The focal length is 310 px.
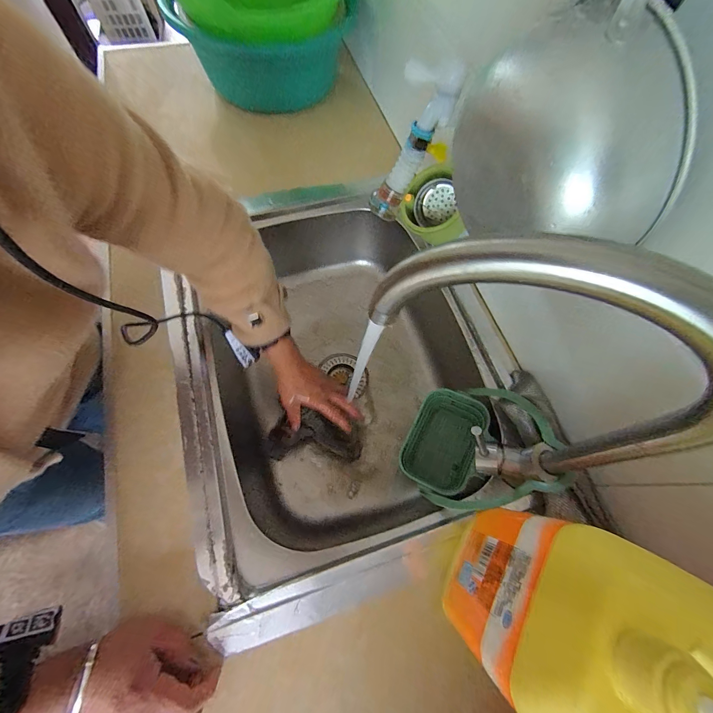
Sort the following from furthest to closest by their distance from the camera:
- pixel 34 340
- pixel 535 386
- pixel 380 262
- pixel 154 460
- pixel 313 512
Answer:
pixel 380 262, pixel 313 512, pixel 535 386, pixel 154 460, pixel 34 340

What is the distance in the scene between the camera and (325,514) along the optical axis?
537 mm

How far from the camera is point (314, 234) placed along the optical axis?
2.245ft

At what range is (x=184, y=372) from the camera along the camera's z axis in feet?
1.473

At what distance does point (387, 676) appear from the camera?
335 mm

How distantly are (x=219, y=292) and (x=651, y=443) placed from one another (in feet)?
1.488

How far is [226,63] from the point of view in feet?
1.893

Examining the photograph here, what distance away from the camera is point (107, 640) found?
307mm

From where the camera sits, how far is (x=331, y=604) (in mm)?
354

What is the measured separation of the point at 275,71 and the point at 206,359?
1.802ft

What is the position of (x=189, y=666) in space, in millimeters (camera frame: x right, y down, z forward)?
(-169, 314, 317)

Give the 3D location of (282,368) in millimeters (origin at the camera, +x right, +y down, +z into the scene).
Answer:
(-118, 19, 498)

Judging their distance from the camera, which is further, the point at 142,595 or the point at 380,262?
the point at 380,262

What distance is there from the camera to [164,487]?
0.390 metres

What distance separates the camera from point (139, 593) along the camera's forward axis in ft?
1.155

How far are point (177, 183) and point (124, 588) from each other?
1.441 feet

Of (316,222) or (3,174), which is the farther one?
(316,222)

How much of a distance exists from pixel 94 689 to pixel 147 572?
0.308 ft

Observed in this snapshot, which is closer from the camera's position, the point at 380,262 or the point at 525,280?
the point at 525,280

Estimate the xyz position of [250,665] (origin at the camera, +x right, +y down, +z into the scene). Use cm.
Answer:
(-11.2, 32.6, 33.0)

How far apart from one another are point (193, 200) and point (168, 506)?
352 mm

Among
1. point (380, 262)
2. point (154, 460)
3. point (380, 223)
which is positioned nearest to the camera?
point (154, 460)

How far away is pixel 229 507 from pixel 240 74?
2.439ft
